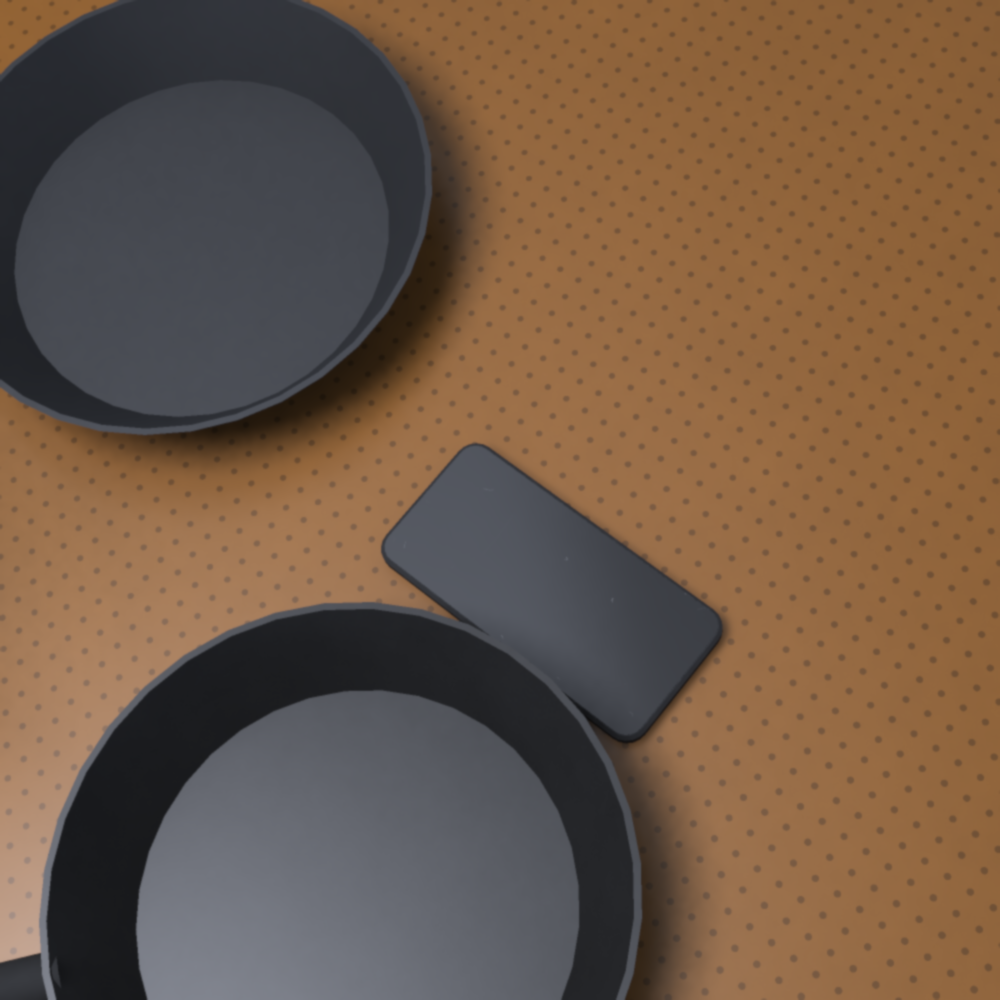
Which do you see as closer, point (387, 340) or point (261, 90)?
point (387, 340)

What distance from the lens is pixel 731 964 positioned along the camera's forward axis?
70.3 centimetres

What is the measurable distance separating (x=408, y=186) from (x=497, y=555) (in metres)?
0.184

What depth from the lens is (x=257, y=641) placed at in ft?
2.411

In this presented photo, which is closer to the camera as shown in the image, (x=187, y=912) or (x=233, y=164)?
(x=187, y=912)

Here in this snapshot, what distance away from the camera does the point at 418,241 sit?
0.789 metres

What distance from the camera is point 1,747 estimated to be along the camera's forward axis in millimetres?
771

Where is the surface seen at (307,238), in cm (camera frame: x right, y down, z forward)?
(-9.3, -12.6, 84.4)

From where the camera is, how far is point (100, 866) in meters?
0.722

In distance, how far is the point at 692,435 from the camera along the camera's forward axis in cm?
78.9

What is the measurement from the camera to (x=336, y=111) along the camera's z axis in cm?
86.6

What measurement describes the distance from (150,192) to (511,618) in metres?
0.290

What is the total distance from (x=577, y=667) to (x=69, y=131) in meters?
0.380

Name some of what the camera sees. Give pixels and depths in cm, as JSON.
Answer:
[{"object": "phone", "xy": [553, 590], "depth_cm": 76.1}]

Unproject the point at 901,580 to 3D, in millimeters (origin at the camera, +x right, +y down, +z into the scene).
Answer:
(173, 35, 754)

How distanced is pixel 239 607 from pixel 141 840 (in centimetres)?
11.1

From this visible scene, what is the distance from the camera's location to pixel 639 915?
0.670m
